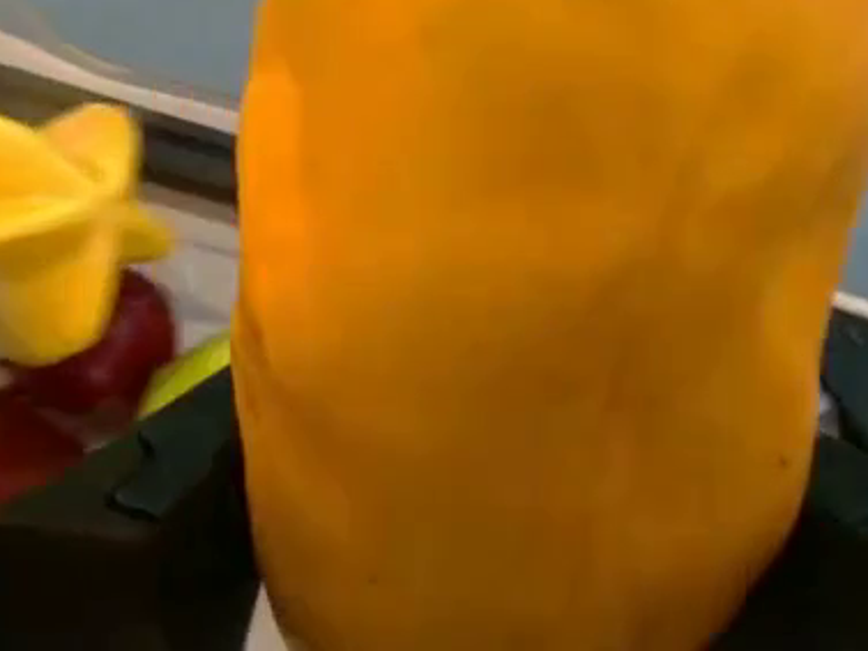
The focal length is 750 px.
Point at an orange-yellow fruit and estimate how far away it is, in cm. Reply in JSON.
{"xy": [565, 217], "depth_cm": 5.4}
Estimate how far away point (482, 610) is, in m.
0.07
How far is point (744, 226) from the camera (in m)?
0.06
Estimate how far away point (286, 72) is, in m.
0.06
